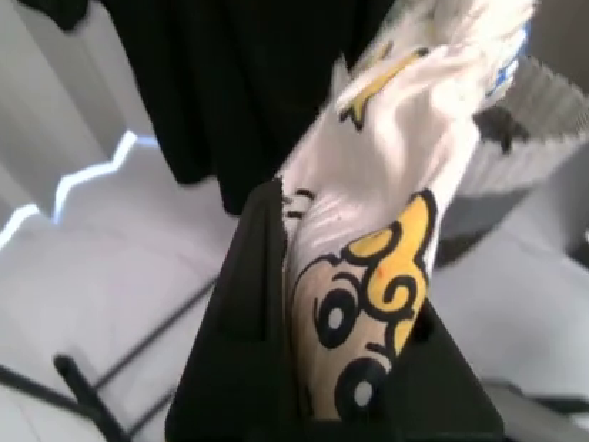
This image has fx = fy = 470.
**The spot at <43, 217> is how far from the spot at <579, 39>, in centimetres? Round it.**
About 170 cm apart.

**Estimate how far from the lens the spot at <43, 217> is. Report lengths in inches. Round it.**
53 in or so.

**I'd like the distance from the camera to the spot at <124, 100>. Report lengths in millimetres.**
It's about 1359 mm away.

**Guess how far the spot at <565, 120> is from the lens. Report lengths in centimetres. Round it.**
95 cm, roughly.

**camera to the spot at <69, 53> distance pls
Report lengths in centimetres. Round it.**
Maybe 114 cm.

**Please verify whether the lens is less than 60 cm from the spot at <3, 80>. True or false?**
false

